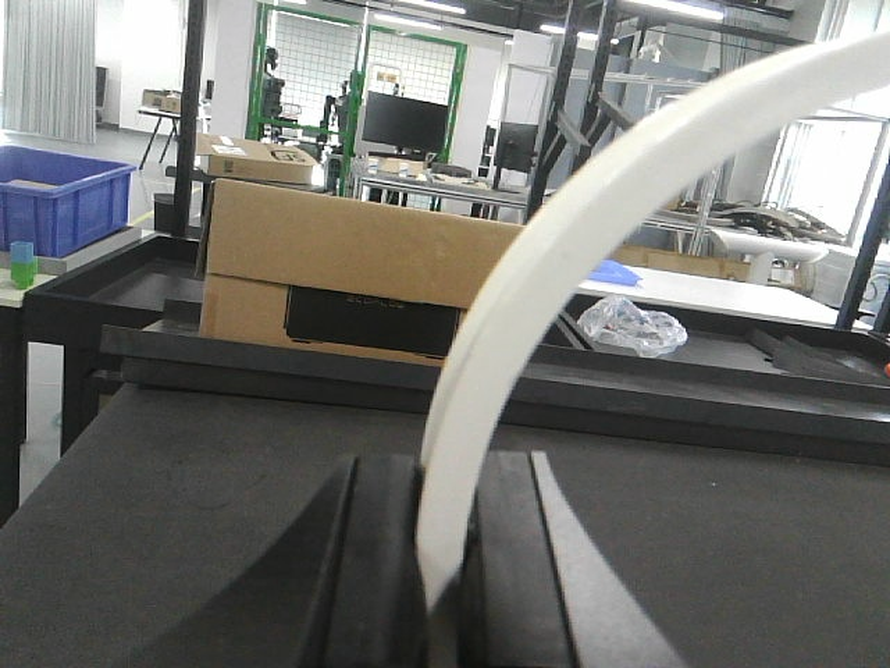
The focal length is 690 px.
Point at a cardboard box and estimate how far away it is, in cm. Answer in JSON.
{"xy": [310, 272], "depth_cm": 93.3}
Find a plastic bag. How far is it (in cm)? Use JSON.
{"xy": [613, 320], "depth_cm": 176.8}
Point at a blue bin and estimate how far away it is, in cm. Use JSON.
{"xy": [75, 202], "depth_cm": 148.9}
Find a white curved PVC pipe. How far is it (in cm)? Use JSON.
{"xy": [727, 114], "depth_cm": 8.6}
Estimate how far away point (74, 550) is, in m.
0.613
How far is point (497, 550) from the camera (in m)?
0.084
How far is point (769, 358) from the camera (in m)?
1.827
